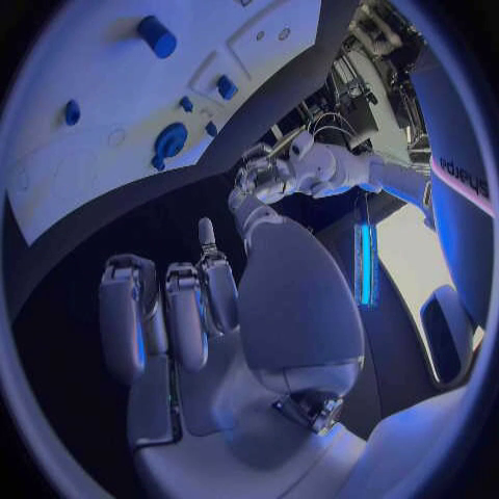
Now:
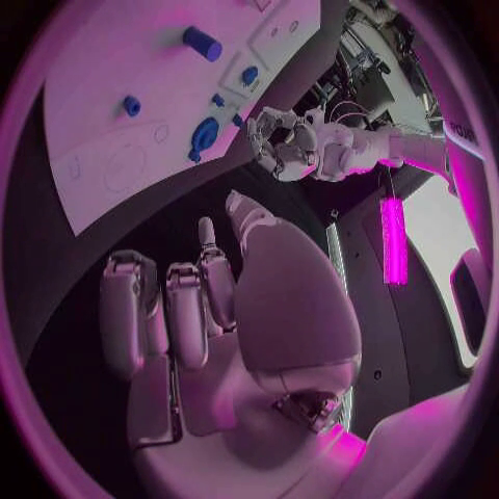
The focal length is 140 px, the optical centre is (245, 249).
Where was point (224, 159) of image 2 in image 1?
[192, 168]
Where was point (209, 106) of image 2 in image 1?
[176, 110]
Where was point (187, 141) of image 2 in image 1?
[149, 147]
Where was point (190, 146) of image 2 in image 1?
[153, 152]
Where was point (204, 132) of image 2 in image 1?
[169, 138]
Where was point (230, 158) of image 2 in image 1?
[203, 167]
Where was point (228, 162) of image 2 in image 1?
[201, 171]
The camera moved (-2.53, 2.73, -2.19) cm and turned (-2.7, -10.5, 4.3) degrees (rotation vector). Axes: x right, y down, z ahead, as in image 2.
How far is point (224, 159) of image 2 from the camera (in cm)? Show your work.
Match in image 1: (192, 168)
Lens distortion: too large to triangulate
Depth by eye ≈ 43.9 cm
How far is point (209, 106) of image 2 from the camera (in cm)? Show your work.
Match in image 1: (176, 110)
Lens distortion: too large to triangulate
Depth by eye ≈ 18.3 cm
